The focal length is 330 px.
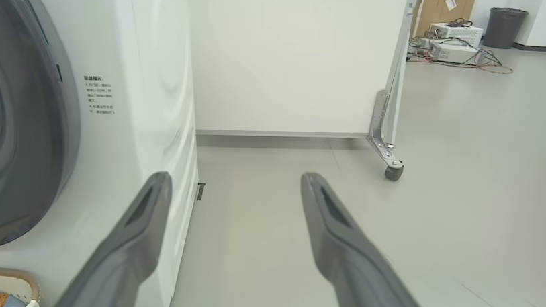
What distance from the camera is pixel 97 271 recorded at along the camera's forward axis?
6.5 centimetres

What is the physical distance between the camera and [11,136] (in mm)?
334

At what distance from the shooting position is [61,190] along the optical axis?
1.199ft

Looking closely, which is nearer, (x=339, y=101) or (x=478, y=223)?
(x=478, y=223)

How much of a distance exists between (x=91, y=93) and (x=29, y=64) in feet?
0.235

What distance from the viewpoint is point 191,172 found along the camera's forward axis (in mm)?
810

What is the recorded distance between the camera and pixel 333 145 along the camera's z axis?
1252 mm

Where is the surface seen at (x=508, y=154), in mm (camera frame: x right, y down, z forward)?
(815, 5, 1274)

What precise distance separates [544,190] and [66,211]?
1.267 meters

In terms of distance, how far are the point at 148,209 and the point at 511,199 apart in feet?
3.862

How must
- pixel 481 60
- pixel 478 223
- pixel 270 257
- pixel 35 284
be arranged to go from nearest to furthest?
pixel 35 284, pixel 270 257, pixel 478 223, pixel 481 60

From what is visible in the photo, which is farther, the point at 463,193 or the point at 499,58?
the point at 499,58

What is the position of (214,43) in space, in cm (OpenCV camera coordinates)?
(-17.2, -31.9, 96.8)

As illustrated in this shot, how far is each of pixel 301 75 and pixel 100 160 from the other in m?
0.759

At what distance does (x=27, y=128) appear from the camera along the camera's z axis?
32.2cm

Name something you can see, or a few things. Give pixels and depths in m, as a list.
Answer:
- dark bin (506, 26): 2.761 m

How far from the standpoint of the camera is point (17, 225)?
0.373 meters

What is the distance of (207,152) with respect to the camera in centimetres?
114.0
